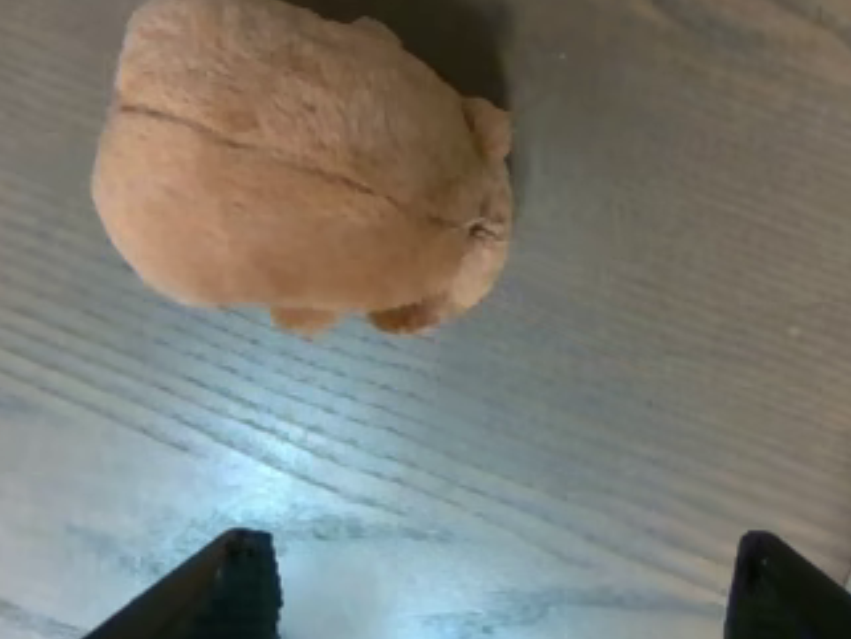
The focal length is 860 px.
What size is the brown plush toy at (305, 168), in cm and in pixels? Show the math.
Real size ~ 9.9 cm
Endpoints: (110, 122), (510, 217)
Size in the image = sqrt((510 - 110)**2 + (217 - 122)**2) = 411 px
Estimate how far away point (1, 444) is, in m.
0.277
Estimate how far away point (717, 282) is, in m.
0.286
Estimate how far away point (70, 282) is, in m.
0.273
